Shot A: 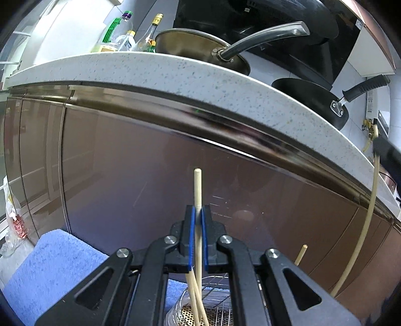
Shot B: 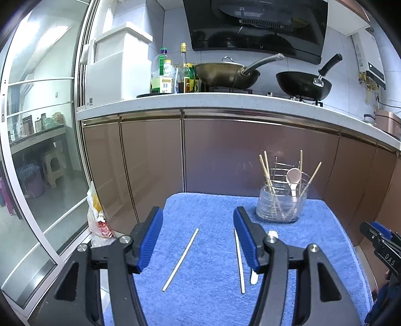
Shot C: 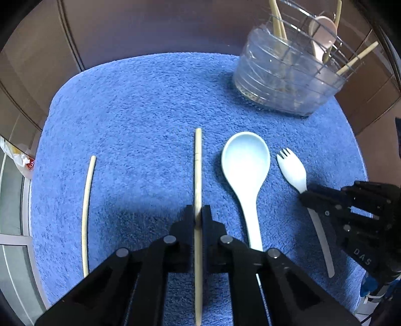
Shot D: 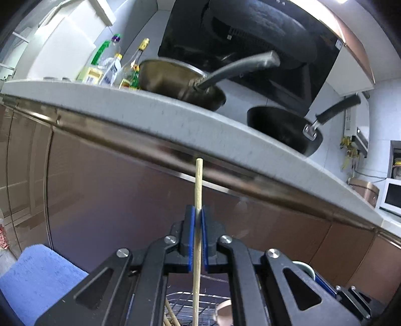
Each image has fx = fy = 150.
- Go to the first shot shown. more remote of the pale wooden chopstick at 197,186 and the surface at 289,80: the surface at 289,80
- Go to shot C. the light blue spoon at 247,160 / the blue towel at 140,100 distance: 0.131 meters
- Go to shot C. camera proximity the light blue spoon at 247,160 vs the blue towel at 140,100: the light blue spoon
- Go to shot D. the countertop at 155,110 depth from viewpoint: 0.161 meters
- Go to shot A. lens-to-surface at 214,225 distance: 0.094 meters
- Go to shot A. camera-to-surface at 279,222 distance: 0.183 meters
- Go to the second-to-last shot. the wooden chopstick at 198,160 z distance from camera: 0.136 meters
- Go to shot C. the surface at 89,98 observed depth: 0.149 meters
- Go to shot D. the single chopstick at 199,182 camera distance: 0.128 meters
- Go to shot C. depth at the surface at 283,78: 0.120 meters
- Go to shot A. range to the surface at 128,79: 0.136 meters
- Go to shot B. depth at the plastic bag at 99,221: 0.740 meters
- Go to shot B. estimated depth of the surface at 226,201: 0.487 meters
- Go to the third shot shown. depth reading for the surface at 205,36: 0.171 meters
